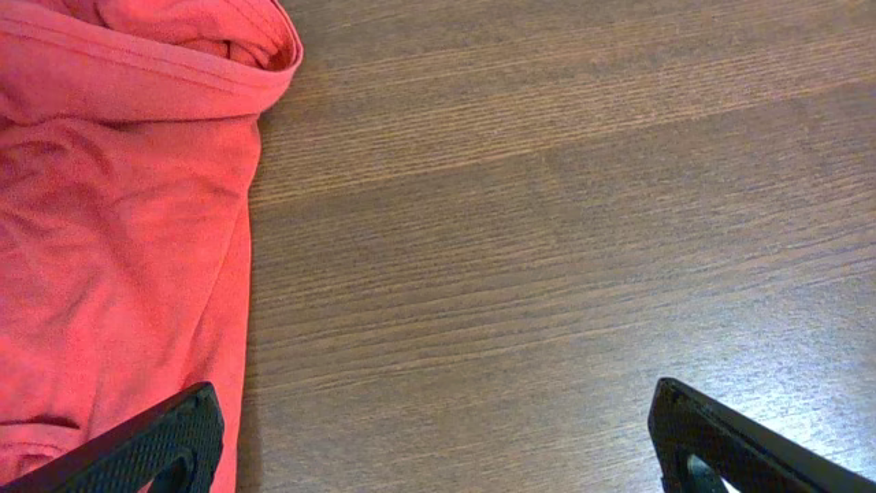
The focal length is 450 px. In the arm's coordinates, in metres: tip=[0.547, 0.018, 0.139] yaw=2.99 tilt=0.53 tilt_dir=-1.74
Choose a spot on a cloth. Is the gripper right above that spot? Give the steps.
Cloth: pixel (141, 81)
Going straight down, the gripper lands at: (435, 329)
Error right in the picture ~ -0.144 m
Error up in the picture ~ 0.123 m
Picture right, in the arm's axes = (cos(yaw), sin(yaw)) = (cos(2.99), sin(2.99)) = (-0.989, 0.151)
Picture up, in the arm's axes = (-sin(yaw), cos(yaw)) = (-0.151, -0.989)
Move = error right * picture right + error up * picture up = -0.144 * (-0.989, 0.151) + 0.123 * (-0.151, -0.989) = (0.124, -0.143) m
New position = tip + move = (0.547, 0.018) + (0.124, -0.143) = (0.671, -0.125) m
Length of the move = sqrt(0.124**2 + (-0.143)**2) = 0.189 m
Lined up (within 0.02 m)? 0.189 >= 0.02, so no
